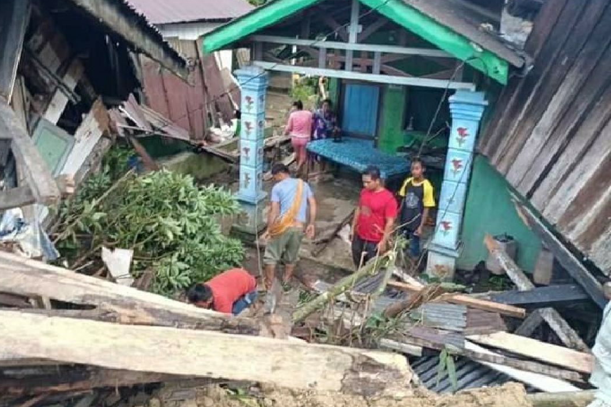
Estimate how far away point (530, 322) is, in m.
5.688
